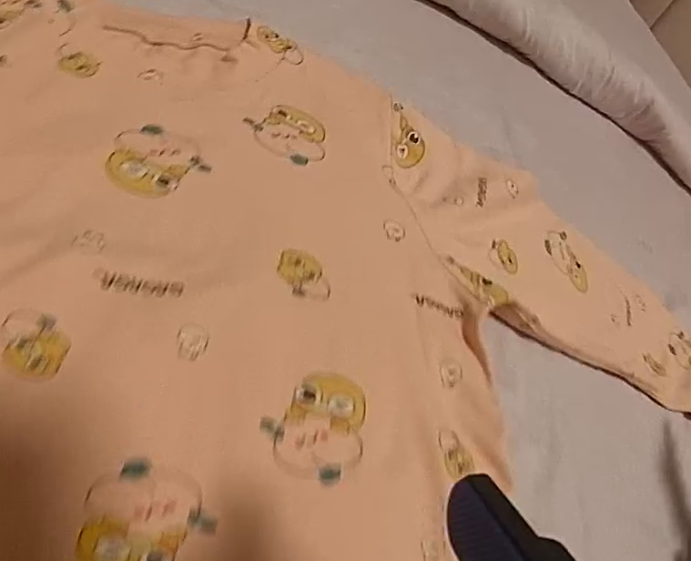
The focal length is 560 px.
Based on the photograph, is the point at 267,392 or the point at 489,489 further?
the point at 267,392

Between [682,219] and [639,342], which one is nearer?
[639,342]

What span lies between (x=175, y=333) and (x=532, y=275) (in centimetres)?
24.8

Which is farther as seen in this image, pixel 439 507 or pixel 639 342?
pixel 639 342

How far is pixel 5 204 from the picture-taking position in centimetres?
19.0

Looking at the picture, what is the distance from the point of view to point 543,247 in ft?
1.274

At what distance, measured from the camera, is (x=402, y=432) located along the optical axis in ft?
0.786

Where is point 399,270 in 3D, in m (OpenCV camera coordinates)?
(0.028, -0.005, 0.286)

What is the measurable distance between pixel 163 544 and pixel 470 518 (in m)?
0.111

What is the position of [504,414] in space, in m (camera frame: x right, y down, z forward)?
(0.087, 0.069, 0.286)

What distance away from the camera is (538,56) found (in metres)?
0.577

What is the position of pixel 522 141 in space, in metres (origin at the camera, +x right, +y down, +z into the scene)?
(0.159, -0.121, 0.466)

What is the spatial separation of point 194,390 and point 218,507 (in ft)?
0.145

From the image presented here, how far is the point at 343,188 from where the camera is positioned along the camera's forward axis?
11.65 inches

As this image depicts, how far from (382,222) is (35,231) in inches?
6.90

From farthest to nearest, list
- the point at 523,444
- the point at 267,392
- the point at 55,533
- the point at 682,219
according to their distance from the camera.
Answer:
the point at 682,219
the point at 523,444
the point at 267,392
the point at 55,533

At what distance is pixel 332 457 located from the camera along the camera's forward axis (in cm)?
21.5

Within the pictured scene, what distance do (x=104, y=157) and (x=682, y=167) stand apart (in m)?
0.822

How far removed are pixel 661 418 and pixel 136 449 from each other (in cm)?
40.2

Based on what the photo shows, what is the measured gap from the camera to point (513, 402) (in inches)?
11.62

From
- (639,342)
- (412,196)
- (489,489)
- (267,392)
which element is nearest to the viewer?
(489,489)

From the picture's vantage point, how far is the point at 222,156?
263mm

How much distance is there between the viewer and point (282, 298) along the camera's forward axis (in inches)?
9.41
